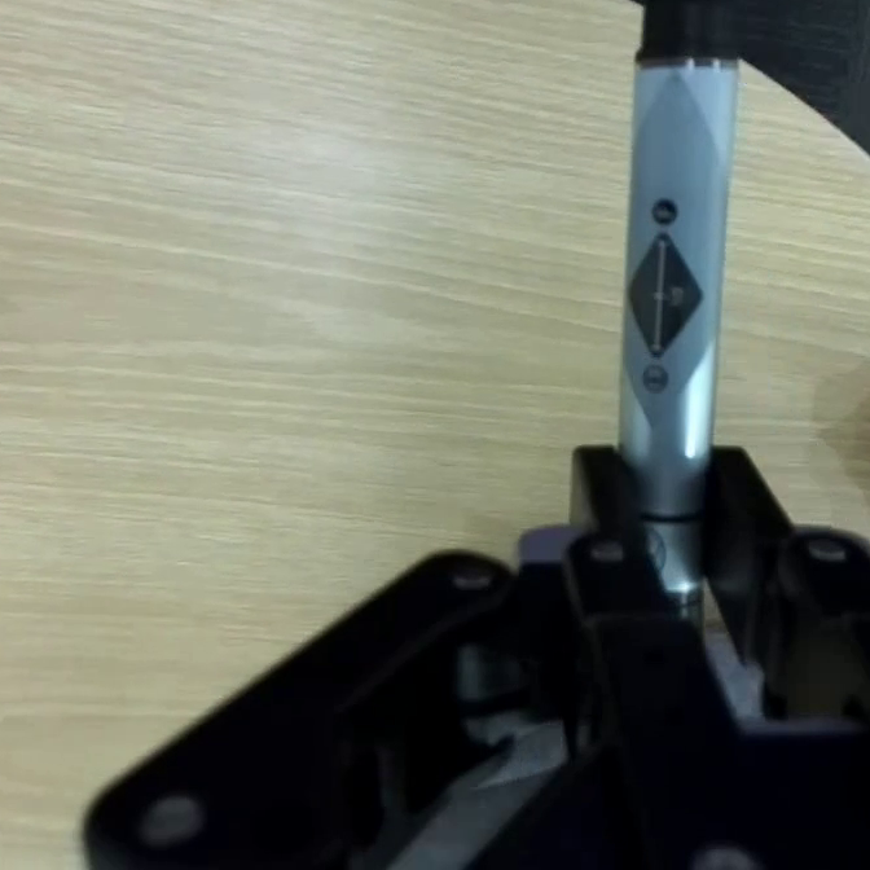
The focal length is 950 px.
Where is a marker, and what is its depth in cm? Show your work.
Location: (688, 49)
Endpoints: (625, 287), (721, 293)
Span in the image = sqrt((721 - 625)**2 + (293 - 287)**2) = 96 px
Actual span ~ 1.6 cm
Distance = focal length * actual span / span in the image = 950 * 1.6 / 96 = 15.8 cm
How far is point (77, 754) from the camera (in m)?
0.453
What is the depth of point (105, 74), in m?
0.415
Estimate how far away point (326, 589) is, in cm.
45.5
